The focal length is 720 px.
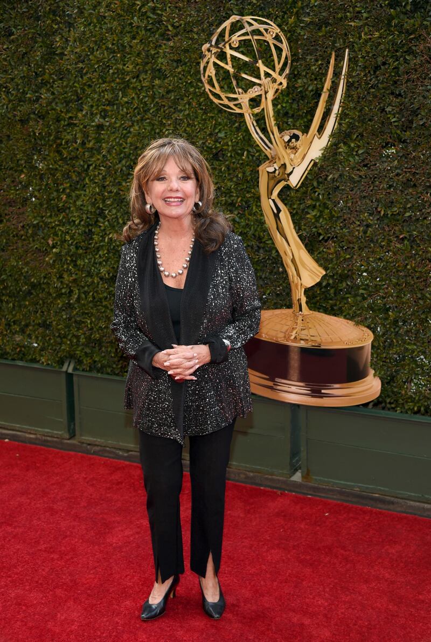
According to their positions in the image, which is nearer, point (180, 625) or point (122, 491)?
point (180, 625)

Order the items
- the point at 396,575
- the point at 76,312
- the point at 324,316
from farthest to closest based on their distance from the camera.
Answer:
the point at 76,312
the point at 324,316
the point at 396,575

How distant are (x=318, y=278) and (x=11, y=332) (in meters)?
2.25

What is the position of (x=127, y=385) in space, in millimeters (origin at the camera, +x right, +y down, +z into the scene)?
(-343, 253, 2834)

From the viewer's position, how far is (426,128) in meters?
3.53

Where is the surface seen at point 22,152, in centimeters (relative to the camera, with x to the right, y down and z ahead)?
(-122, -107, 459)

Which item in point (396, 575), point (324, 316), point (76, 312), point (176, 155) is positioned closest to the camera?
point (176, 155)

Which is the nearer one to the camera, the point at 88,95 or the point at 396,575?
the point at 396,575

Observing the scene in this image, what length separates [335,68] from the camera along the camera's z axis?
3.68 meters

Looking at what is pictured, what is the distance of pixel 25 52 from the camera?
4480 mm

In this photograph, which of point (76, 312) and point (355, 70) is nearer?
point (355, 70)

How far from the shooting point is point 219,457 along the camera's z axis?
270cm

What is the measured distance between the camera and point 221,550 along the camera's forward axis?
3.06 m

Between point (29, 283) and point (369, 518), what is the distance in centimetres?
261

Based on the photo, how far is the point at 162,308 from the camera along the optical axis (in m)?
2.57

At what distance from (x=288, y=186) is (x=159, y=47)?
111 cm

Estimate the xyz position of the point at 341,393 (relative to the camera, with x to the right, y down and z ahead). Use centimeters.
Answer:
(64, 37, 371)

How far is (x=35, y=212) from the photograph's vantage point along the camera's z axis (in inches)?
182

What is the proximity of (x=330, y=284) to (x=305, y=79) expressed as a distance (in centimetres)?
108

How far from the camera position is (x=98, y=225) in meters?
4.48

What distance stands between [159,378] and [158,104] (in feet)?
6.90

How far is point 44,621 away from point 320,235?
2.31 meters

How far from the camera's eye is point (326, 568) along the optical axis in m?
3.24
